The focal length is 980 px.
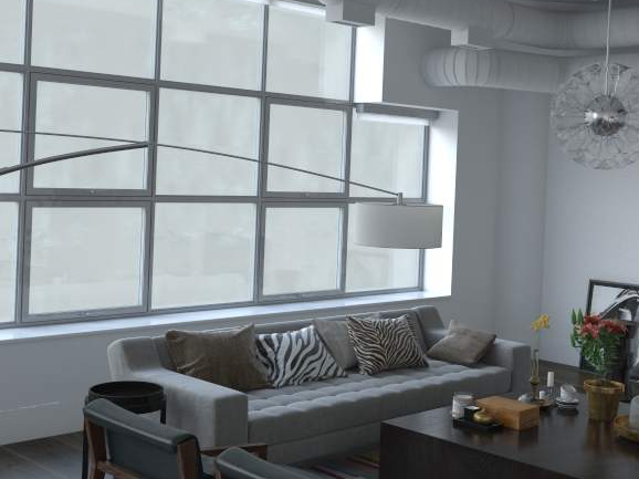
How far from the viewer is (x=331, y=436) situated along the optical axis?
5.19 m

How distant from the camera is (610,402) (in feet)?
16.1

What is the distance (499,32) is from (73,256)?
1630 cm

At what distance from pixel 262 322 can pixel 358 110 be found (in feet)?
6.40

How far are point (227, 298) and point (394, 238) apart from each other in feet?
70.8

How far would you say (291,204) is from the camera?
7453 millimetres

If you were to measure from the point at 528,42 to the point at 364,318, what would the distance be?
2.81 meters

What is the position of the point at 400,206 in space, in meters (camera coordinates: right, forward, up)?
(0.38, 4.57, 0.16)

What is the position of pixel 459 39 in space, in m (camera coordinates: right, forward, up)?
(1.04, 7.21, 1.50)

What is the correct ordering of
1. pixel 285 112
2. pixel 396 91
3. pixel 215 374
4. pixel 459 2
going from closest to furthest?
pixel 215 374 → pixel 459 2 → pixel 396 91 → pixel 285 112

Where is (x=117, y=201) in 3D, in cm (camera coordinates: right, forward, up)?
(-130, 646, 25)

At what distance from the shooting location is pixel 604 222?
26.9 ft

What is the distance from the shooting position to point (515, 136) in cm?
854

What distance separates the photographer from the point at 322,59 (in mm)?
28593

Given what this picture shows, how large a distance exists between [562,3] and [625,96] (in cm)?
358

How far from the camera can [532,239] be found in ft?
28.2

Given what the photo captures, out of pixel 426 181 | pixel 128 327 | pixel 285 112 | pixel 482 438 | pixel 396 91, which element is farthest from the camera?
pixel 285 112

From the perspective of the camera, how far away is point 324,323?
6.08 metres

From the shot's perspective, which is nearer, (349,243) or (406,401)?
(406,401)

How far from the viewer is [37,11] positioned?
2164 cm

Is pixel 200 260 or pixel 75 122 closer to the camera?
pixel 75 122

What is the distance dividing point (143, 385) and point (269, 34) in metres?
23.2

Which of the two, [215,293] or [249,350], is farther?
[215,293]
